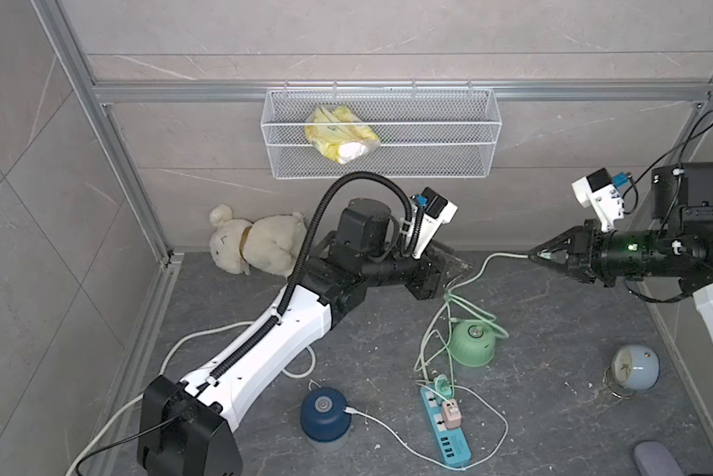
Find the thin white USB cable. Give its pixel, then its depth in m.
(503, 418), 0.939 m
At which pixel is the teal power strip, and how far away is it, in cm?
(453, 449), 87.6 cm
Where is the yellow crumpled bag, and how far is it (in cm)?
(336, 132), 86.6 cm
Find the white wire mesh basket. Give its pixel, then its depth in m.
(413, 139), 0.906 m
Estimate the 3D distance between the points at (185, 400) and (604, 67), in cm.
92.6
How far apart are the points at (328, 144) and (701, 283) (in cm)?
60.9
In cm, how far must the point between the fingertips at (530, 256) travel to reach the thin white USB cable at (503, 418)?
38.5
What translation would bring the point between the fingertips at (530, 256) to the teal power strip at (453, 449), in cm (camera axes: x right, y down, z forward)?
-7.8, 33.4, 18.4
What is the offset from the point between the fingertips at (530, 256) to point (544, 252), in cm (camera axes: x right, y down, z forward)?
1.4, -0.4, -1.6
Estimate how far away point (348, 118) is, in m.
0.909
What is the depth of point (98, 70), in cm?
92.1
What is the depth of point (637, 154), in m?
1.065
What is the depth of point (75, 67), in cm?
87.7
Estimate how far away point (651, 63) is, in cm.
91.8
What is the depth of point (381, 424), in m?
0.842
